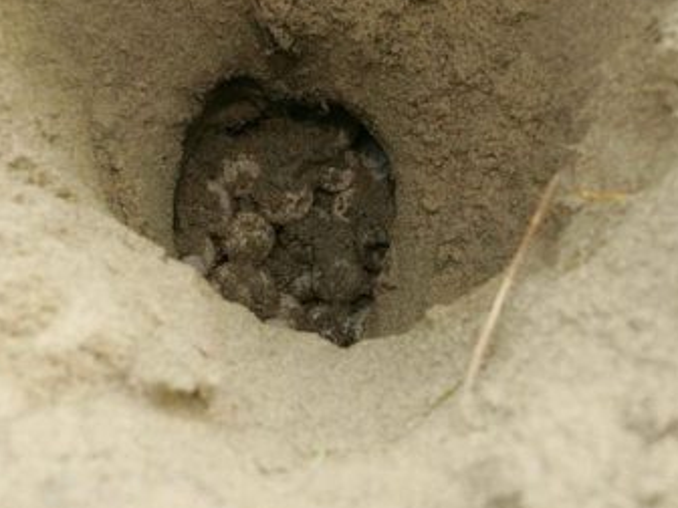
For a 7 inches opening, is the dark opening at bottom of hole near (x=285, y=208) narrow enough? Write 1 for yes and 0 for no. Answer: 1
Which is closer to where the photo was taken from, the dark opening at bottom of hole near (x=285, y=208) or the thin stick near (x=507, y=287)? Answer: thin stick
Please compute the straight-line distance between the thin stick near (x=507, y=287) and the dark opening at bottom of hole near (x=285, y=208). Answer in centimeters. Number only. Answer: 18.8
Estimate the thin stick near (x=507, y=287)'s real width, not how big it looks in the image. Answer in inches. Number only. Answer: 0.1
